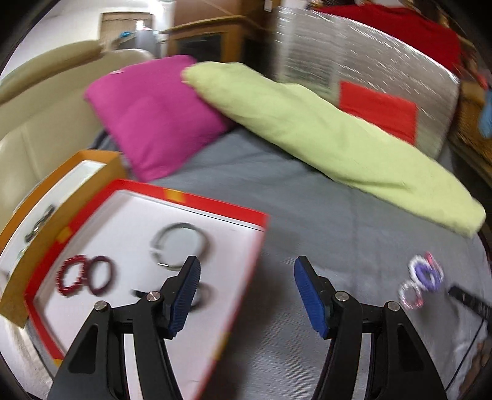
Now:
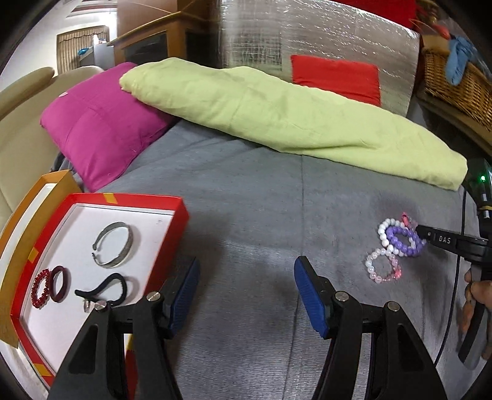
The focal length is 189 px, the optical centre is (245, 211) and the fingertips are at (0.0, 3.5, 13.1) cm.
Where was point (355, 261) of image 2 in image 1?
[392, 289]
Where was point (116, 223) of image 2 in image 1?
[181, 224]
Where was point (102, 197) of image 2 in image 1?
[162, 192]
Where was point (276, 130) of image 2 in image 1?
[336, 160]
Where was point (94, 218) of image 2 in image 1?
[149, 212]
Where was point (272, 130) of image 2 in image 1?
[332, 159]
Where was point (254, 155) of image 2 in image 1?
[312, 180]
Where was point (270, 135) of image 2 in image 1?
[330, 164]
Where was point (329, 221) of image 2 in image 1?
[374, 252]
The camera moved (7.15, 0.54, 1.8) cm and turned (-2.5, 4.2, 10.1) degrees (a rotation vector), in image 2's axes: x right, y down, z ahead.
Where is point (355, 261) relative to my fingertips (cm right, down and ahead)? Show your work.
Same point in image 1: (392, 289)
Lens distortion: too large to triangulate
Estimated depth ≈ 17.5 cm
Right of the camera ≈ 11.9 cm
Down from the camera ≈ 5.4 cm
Offset = (right, down, depth) - fingertips = (11.9, 5.4, 17.5) - (0.0, 3.5, 13.1) = (11.9, 1.9, 4.4) cm
Would the fingertips close on that exact spot? no
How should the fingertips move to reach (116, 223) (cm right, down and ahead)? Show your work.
Same point in image 1: (181, 224)
Lens distortion: too large to triangulate
Estimated depth ≈ 19.8 cm
Right of the camera ≈ -16.4 cm
Down from the camera ≈ 1.6 cm
Offset = (right, down, depth) - fingertips = (-16.4, 1.6, 19.8) - (0.0, 3.5, 13.1) = (-16.4, -1.9, 6.7) cm
Would the fingertips close on that exact spot? no
